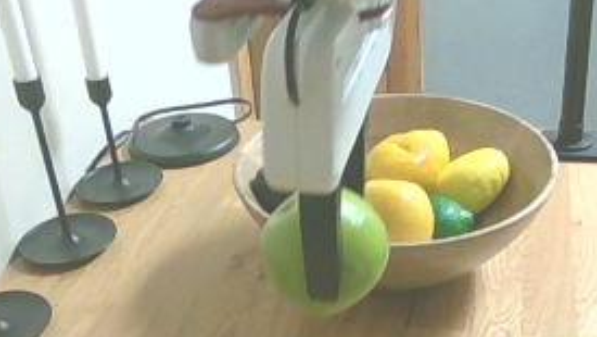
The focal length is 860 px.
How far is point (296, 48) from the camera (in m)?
0.38
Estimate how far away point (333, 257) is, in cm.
49.9
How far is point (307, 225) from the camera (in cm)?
48.7
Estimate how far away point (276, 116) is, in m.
0.40
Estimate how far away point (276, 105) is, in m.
0.40
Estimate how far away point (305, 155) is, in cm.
40.4
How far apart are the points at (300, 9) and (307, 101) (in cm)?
4.1
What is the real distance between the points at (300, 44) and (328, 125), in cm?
3.9
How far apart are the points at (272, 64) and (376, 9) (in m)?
0.08
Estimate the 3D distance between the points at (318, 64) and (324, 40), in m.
0.01
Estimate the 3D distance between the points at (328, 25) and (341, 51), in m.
0.01
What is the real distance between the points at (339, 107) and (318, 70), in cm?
2.5
